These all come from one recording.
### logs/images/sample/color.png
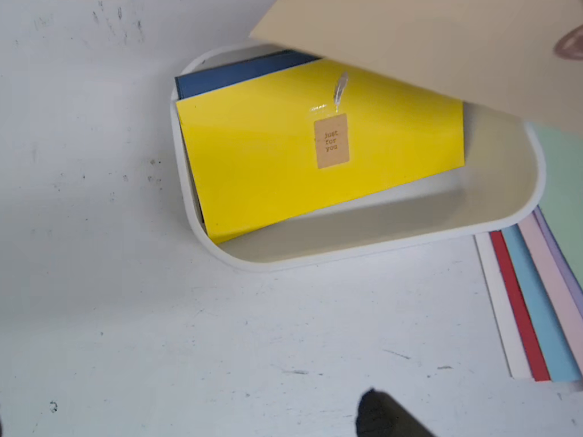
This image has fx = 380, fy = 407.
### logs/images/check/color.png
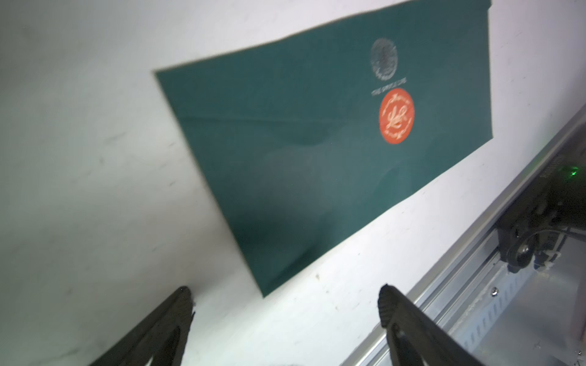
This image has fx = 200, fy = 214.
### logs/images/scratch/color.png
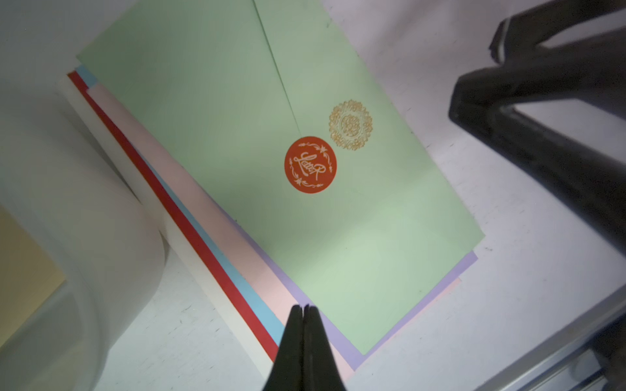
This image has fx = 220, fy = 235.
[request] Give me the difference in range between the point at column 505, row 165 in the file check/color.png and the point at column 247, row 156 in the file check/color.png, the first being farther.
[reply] 98 mm, approximately.
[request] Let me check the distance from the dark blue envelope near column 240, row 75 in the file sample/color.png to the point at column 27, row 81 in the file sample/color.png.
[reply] 216 mm
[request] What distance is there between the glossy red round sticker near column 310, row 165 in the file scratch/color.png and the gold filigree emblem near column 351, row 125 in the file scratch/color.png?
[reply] That's roughly 33 mm.
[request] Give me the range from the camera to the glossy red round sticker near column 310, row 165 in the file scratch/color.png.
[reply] 134 mm.
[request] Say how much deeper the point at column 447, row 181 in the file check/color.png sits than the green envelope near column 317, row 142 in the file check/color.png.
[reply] The point at column 447, row 181 in the file check/color.png sits 53 mm further back.
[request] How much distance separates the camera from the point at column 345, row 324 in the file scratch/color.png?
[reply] 153 mm, roughly.
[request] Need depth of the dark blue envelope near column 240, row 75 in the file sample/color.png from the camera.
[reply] The depth is 264 mm.
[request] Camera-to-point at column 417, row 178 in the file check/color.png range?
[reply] 146 mm or so.
